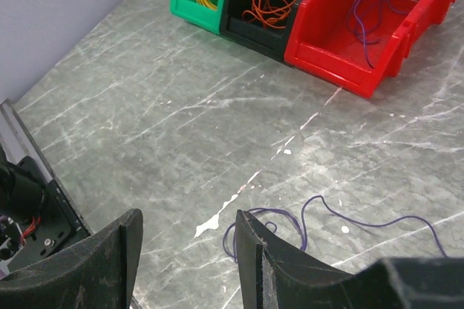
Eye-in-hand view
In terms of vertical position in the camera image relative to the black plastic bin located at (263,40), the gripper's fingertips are further down.
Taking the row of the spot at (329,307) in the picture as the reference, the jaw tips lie above it.
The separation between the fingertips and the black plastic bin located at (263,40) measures 36.7 centimetres.
